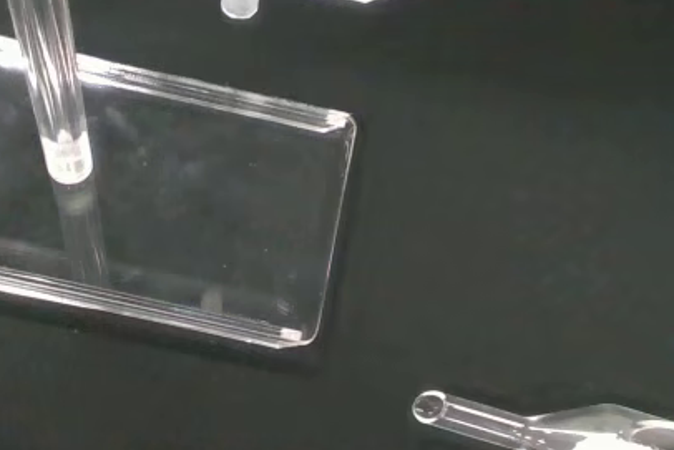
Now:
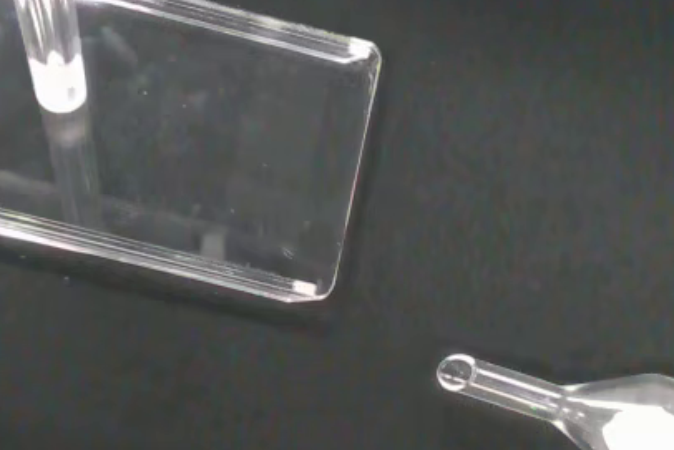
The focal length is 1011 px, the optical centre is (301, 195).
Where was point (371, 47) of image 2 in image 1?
[346, 117]
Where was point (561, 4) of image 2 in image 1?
[518, 73]
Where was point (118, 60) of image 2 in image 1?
[120, 136]
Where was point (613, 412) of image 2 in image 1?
[574, 440]
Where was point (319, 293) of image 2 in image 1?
[304, 338]
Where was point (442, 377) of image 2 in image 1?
[417, 412]
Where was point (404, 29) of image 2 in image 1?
[376, 99]
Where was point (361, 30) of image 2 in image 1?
[338, 100]
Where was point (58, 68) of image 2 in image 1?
[67, 145]
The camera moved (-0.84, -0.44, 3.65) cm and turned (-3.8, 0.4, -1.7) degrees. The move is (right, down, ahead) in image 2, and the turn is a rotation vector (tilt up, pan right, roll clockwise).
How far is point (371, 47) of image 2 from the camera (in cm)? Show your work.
Same point in image 1: (346, 117)
Lens distortion: small
With the camera's turn undone = (346, 117) rotated by (3.8, -0.4, 1.7) degrees = (343, 50)
Disparity in x = 343 - 371 = -28 px
Pixels from centre = 343 - 301 = 42 px
Depth = (focal length * move right - pixels from centre * move ahead) / disparity = (1011 * (-0.84) - 42 * 3.65) / (-28) = (-849.24 - 153.3) / (-28) = -1002.54 / (-28) = 35.8 cm
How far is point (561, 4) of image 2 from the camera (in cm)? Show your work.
Same point in image 1: (518, 73)
Lens distortion: small
With the camera's turn undone = (518, 73) rotated by (3.8, -0.4, 1.7) degrees = (517, 11)
Disparity in x = 517 - 561 = -44 px
Pixels from centre = 517 - 301 = 216 px
Depth = (focal length * move right - pixels from centre * move ahead) / disparity = (1011 * (-0.84) - 216 * 3.65) / (-44) = (-849.24 - 788.4) / (-44) = -1637.64 / (-44) = 37.2 cm
